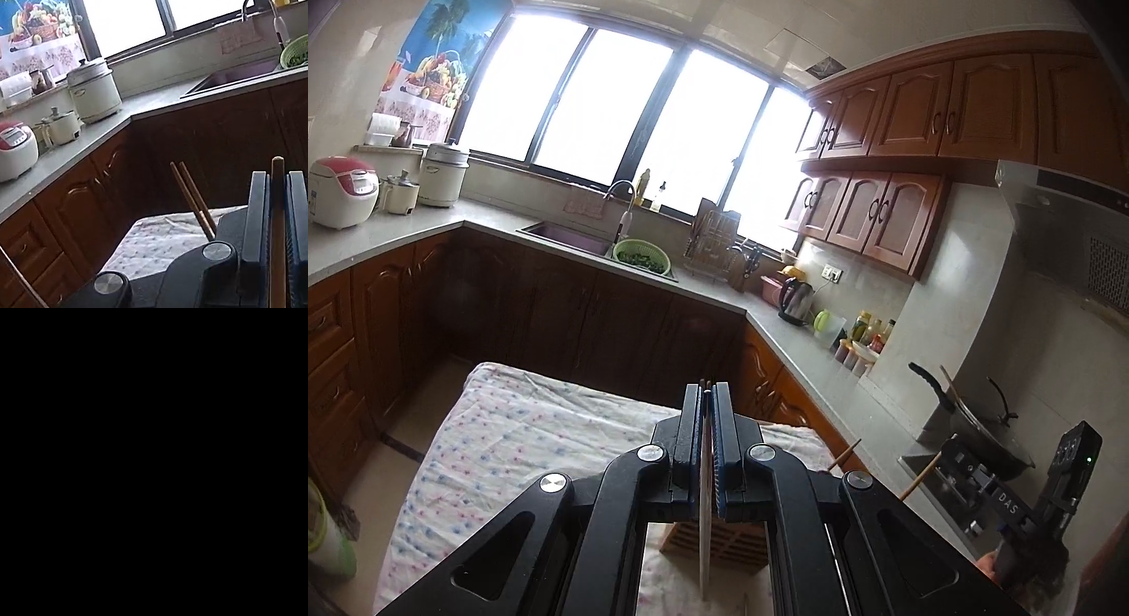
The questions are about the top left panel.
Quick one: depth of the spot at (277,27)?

about 1.59 meters

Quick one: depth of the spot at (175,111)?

about 1.61 meters

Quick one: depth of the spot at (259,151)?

about 1.51 meters

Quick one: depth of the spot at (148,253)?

about 0.66 meters

